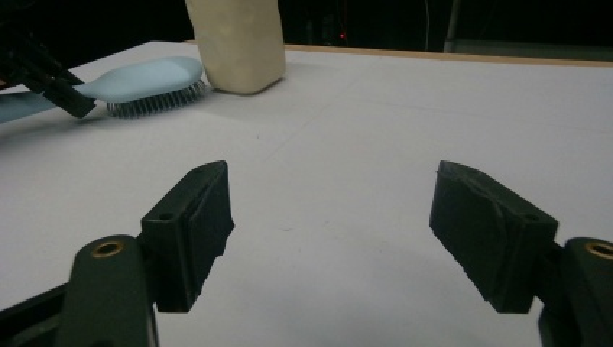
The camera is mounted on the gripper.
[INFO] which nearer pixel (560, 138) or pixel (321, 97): pixel (560, 138)
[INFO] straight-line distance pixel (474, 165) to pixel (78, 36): 52.7in
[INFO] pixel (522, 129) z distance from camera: 10.0in
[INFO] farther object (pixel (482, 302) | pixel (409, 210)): pixel (409, 210)
